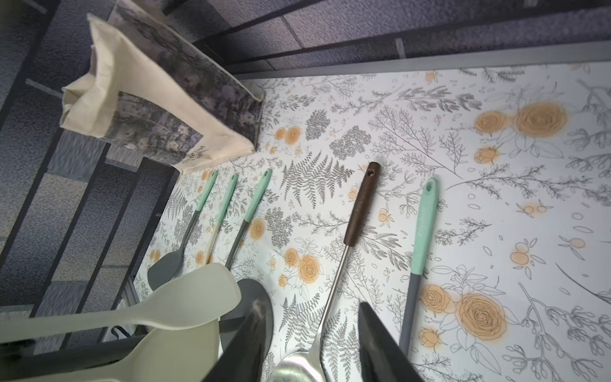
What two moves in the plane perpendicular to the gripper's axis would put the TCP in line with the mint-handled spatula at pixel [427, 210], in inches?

Aligning the claw with the mint-handled spatula at pixel [427, 210] in the end effector's frame takes 5.7 in to the right and 1.9 in down.

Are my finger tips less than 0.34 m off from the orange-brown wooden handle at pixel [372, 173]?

yes

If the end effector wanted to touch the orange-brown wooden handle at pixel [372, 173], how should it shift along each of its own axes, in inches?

In the end effector's own frame, reaching the orange-brown wooden handle at pixel [372, 173] takes a move of 3.6 in to the right, 1.1 in down and 9.0 in forward.

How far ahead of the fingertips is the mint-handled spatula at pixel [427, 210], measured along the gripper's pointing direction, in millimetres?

The mint-handled spatula at pixel [427, 210] is 166 mm ahead.

